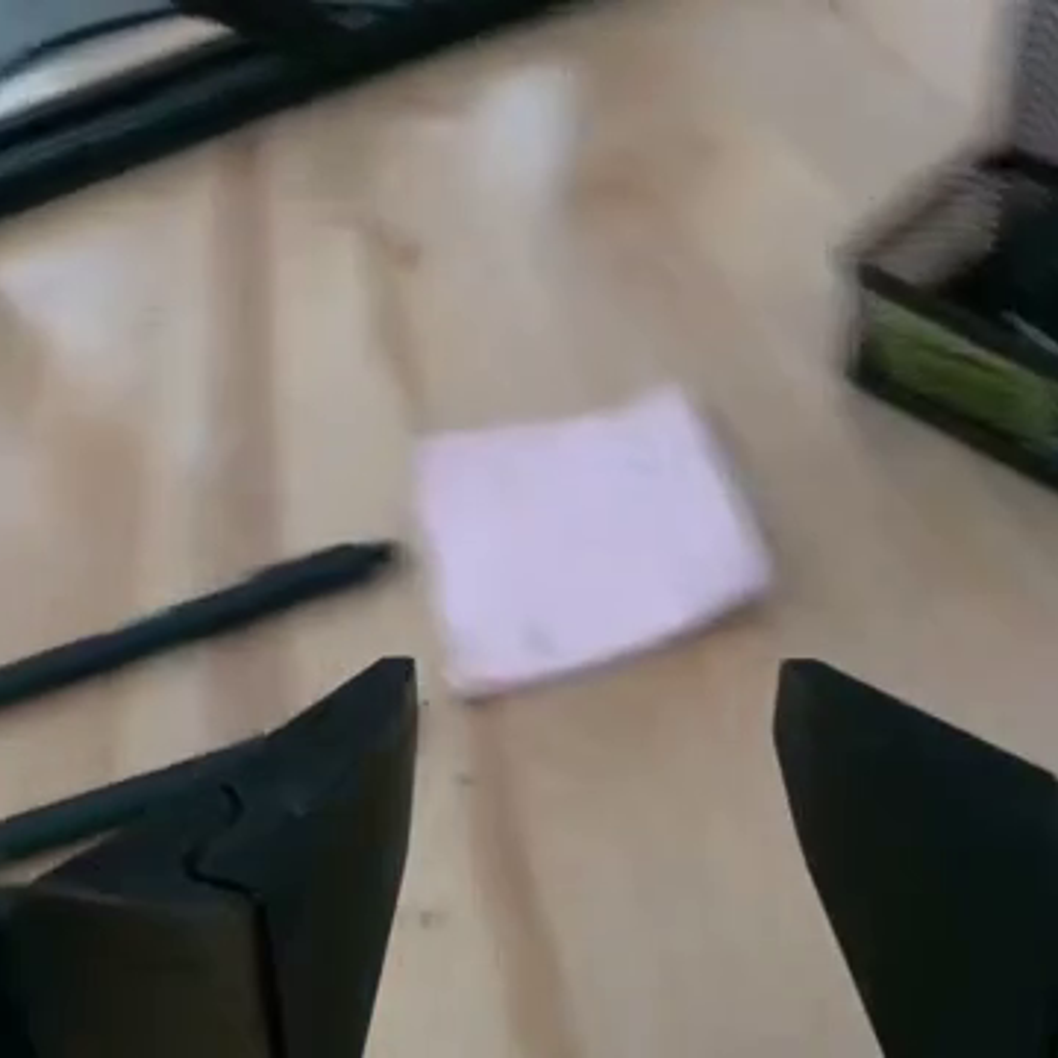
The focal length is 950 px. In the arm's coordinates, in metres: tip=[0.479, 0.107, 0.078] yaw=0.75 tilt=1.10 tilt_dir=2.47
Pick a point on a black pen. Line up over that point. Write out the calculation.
Black pen: at (307, 577)
Where the gripper would land: (699, 935)
Error right in the image ≈ -0.086 m
Error up in the image ≈ 0.094 m
Image right, in the arm's axes = (cos(yaw), sin(yaw)) = (cos(0.75), sin(0.75)) = (0.732, 0.682)
Image up, in the arm's axes = (-sin(yaw), cos(yaw)) = (-0.682, 0.732)
Move = error right × image right + error up × image up = -0.086 × (0.732, 0.682) + 0.094 × (-0.682, 0.732) = (-0.127, 0.010) m
Target = tip + move = (0.479, 0.107) + (-0.127, 0.010) = (0.352, 0.117) m
Distance to move = √((-0.127)² + 0.010²) = 0.127 m
Lined up before moving (within 0.02 m)? 0.127 ≥ 0.02, so no
